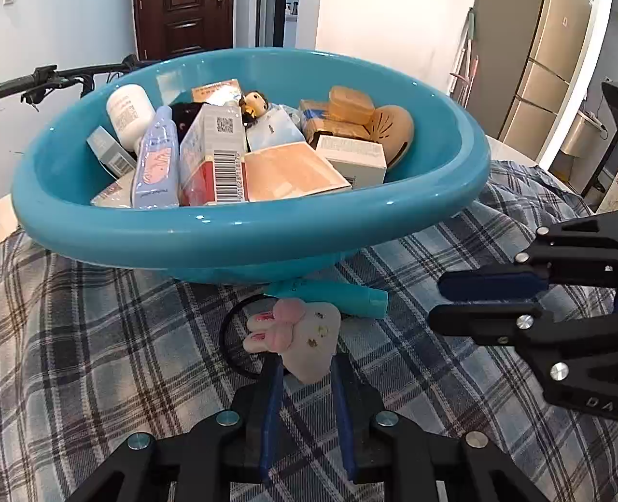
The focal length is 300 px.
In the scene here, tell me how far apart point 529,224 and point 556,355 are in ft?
0.68

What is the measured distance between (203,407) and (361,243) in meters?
0.11

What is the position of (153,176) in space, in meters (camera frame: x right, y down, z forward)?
(-0.101, -0.051, 0.172)

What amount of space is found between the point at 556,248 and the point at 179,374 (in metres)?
0.21

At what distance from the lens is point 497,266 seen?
0.13 metres

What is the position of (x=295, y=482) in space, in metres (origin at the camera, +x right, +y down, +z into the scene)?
(-0.006, 0.107, 0.108)

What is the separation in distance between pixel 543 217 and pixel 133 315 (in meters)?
0.37

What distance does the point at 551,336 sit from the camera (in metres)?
0.09

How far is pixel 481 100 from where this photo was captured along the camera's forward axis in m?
1.37

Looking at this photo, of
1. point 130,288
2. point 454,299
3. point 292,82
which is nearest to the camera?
point 454,299

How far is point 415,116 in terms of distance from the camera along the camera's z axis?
0.24 m

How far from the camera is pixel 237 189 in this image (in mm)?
145

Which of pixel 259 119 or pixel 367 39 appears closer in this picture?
pixel 259 119

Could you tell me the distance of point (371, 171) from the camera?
19.7 cm

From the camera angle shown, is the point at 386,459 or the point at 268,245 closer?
the point at 386,459

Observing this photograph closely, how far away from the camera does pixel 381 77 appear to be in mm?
268

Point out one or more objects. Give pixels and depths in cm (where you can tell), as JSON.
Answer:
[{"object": "blue basin", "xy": [258, 219], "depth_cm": 8.2}, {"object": "black hair ring", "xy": [229, 344]}, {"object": "teal tube", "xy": [336, 299], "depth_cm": 16.4}, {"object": "plaid cloth", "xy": [64, 344], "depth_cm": 12.3}, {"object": "white plush bunny", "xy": [307, 333], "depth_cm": 13.9}, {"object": "bicycle handlebar", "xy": [30, 81]}]

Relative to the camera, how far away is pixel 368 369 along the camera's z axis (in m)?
0.15
